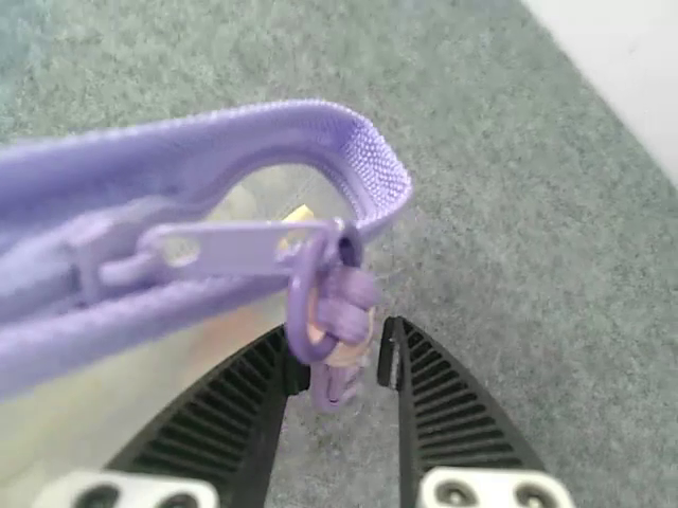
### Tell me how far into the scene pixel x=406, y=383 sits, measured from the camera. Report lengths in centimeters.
10.5 cm

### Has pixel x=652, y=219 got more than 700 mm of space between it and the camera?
No

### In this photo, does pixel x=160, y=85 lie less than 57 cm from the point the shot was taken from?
Yes

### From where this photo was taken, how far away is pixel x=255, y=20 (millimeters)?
334 mm

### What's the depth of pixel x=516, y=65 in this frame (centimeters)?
36.0 cm

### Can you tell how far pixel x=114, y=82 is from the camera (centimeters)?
30.6 cm

